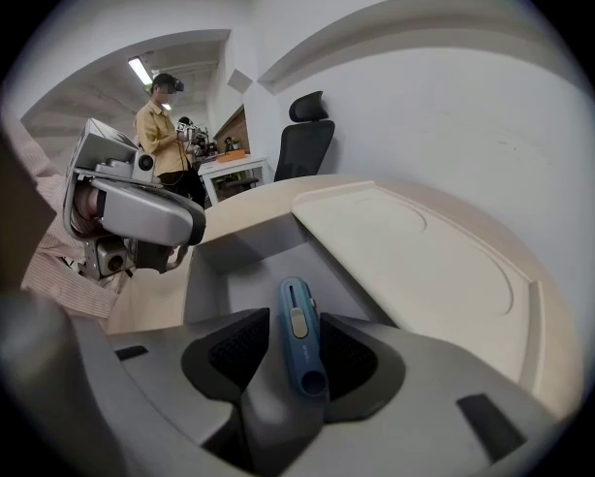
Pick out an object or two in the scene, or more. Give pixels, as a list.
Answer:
- blue utility knife (297, 340)

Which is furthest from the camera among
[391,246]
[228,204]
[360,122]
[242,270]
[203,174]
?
[203,174]

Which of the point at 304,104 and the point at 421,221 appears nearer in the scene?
the point at 421,221

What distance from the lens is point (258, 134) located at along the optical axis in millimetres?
1287

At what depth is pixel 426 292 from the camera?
0.252 feet

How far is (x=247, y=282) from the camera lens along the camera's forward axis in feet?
0.548

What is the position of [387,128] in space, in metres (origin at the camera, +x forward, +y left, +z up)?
(0.512, -0.404, 0.496)

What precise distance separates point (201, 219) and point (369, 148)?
0.824 m

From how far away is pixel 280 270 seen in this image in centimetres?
18.0

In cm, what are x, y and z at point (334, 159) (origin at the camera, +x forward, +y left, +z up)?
(85.8, -23.7, 50.3)

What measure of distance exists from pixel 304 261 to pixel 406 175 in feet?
2.172

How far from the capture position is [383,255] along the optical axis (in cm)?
10.8

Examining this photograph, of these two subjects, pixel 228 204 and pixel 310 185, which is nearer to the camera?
pixel 228 204

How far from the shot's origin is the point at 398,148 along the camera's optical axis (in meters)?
0.514

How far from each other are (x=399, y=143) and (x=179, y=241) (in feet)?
2.582

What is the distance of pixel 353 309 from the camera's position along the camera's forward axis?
0.449ft

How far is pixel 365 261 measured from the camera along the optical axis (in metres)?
0.106

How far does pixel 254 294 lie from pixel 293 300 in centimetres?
5.4
